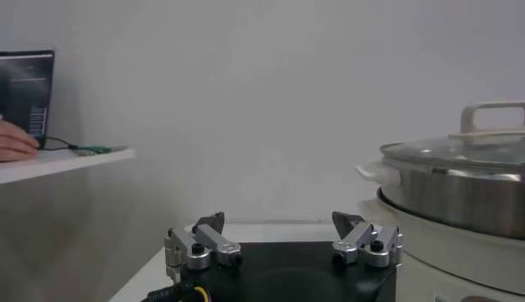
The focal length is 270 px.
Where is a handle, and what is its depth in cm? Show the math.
Pixel: (376, 172)
Edge pixels: (357, 165), (400, 180)
Apparent size = sqrt((400 - 357)^2 + (180 - 165)^2) = 46 px
Real size ≈ 6.4 cm
Distance = focal length * real size / apparent size = 270 * 6.4 / 46 = 37.6 cm
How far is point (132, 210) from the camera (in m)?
0.750
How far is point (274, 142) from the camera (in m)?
0.694
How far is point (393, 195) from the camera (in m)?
0.348
